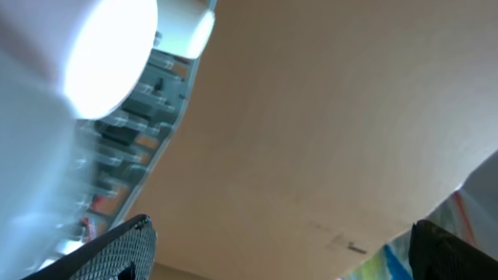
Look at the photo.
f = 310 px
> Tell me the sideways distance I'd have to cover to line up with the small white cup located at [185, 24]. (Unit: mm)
Left 95 millimetres
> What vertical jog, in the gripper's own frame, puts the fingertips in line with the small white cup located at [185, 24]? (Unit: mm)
Up 24 millimetres
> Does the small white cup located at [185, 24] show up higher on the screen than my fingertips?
Yes
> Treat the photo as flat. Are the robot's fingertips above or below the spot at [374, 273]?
Above
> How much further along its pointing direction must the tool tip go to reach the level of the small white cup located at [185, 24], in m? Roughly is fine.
0.24 metres
